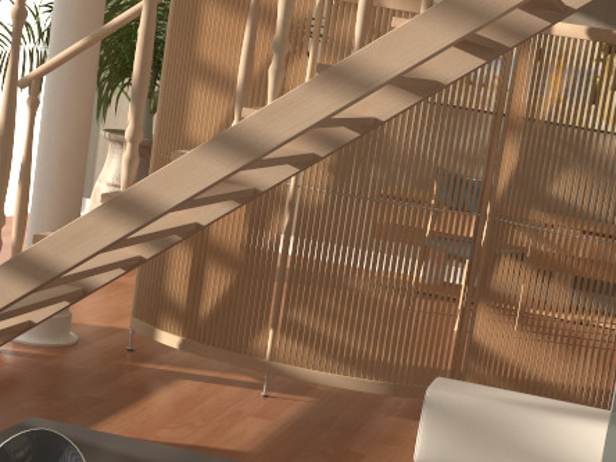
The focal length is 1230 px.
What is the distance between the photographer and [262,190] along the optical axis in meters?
4.73

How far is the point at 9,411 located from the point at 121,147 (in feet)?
10.5

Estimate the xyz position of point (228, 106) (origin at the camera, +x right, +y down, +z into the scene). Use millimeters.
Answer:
(-310, -495, 4982)

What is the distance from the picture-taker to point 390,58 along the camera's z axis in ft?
11.8

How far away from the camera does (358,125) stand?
4363 millimetres

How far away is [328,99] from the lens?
3661mm

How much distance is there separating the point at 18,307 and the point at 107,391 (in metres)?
0.51

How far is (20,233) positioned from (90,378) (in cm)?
64

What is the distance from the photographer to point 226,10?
16.3 feet

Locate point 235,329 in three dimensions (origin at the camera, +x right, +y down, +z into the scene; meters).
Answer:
(-0.29, 0.40, 5.02)

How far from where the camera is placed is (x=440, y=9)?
3.54 m

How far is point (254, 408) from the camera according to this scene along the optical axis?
15.8ft

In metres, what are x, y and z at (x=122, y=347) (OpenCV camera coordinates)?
(-0.79, 0.51, 5.47)

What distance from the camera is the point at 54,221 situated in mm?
5290

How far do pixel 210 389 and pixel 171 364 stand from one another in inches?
14.1

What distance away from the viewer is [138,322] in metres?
5.36
